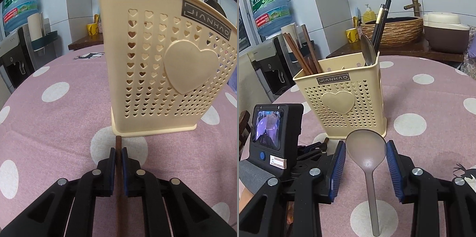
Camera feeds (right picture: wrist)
**how far is the translucent grey spoon @ (366, 149) from the metal spoon @ (368, 50) in real life**
The distance is about 0.15 metres.

**How far apart, point to point, are the basket @ (394, 26) and the spot at pixel (424, 39)?**
About 0.27 metres.

**Please report the distance between the lens and the basket @ (394, 26).**
Somewhere near 0.59 metres.

**Camera-to-metal spoon @ (368, 50) range?**
Around 0.20 metres.

**Now find how far the spot at pixel (453, 176) is from the spot at pixel (330, 110).**
roughly 0.24 metres

**What depth does the camera see the translucent grey spoon @ (366, 149) at?**
Somewhere near 0.13 metres.

**Estimate how far from the lens the spot at pixel (424, 39) is.**
The spot at pixel (424, 39) sits about 0.72 metres away.

